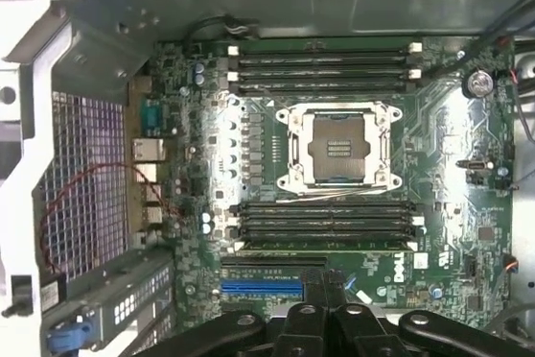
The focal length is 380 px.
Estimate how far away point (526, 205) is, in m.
0.319
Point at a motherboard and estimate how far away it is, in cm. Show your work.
Location: (297, 154)
Edges: (154, 185), (511, 180)
Span in pixels = √((511 − 154)² + (185 − 180)²) = 357 px
Physical span ≈ 29.3 cm
Distance = focal length × physical span ÷ span in pixels = 380 × 29.3 ÷ 357 = 31.2 cm
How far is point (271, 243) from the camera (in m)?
0.318
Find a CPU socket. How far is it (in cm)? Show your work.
Location: (337, 140)
Edges: (289, 148), (390, 147)
Span in pixels = √((390 − 289)² + (148 − 147)²) = 101 px
Physical span ≈ 8.3 cm
Distance = focal length × physical span ÷ span in pixels = 380 × 8.3 ÷ 101 = 31.2 cm
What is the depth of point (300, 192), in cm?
31.4
